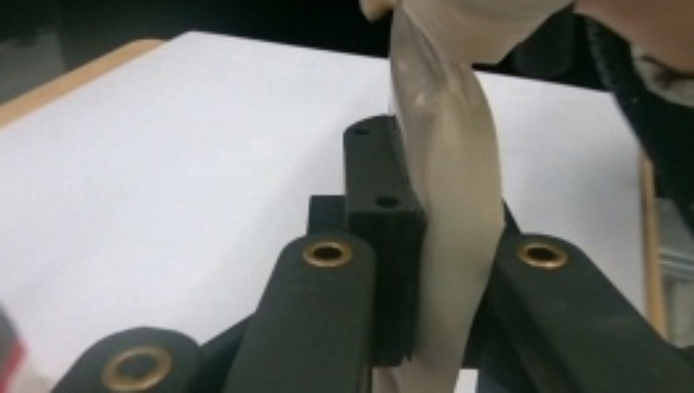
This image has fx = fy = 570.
1. Compare the depth of the surface at x=164, y=346 and the surface at x=471, y=249; which is closer to the camera?
the surface at x=164, y=346
2. Who's closer to the camera, the surface at x=164, y=262 or the surface at x=38, y=344?
the surface at x=38, y=344
3. Is the surface at x=513, y=19 more than 1 inch from where the picture was taken? Reply YES or NO.
YES
4. Along the viewing direction, how far away is the surface at x=563, y=272? Answer in inches.
2.9 inches
5. how far away is the surface at x=563, y=272 from the surface at x=423, y=294
Answer in inches.
0.9 inches
6. From this vantage point, how far off is the surface at x=423, y=294? Answer in inches.
3.5 inches
